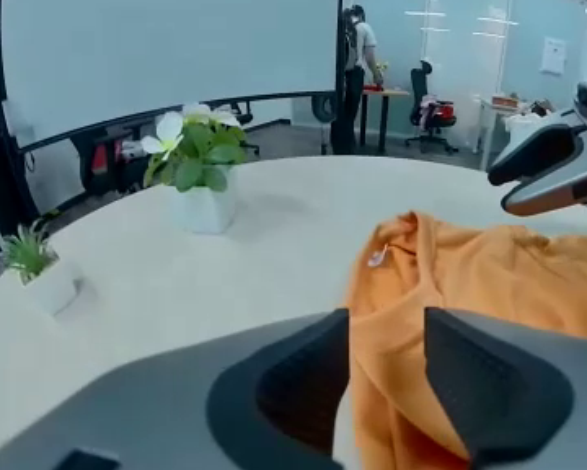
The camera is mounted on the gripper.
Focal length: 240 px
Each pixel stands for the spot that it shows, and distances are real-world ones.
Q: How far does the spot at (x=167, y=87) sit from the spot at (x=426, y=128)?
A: I'd say 279.0 cm.
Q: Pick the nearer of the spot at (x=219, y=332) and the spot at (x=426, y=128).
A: The closer one is the spot at (x=219, y=332).
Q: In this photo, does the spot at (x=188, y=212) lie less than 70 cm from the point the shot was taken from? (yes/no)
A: yes
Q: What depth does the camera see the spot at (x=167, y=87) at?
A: The depth is 70.8 cm.
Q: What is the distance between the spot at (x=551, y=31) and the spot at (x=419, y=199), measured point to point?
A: Best guess: 364.4 cm.
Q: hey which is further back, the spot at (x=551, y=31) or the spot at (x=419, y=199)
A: The spot at (x=551, y=31) is further away.
